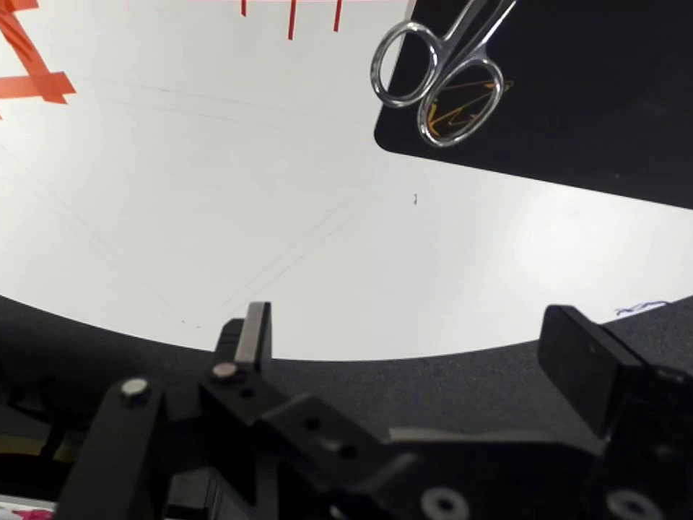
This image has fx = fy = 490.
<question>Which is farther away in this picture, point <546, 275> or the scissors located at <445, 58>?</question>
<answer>Point <546, 275>.</answer>
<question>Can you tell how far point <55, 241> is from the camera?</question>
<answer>51.5 cm.</answer>
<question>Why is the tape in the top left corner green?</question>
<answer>The tape in the top left corner isn't green; it is orange-red.</answer>
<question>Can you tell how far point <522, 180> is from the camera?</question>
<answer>42.8 cm.</answer>
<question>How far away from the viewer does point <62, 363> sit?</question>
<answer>232.7 cm.</answer>
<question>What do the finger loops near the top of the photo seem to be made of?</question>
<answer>They seem to be made of shiny, silver-coloured metal.</answer>
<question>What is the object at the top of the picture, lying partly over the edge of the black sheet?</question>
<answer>It is a pair of scissors, with its two finger loops in view.</answer>
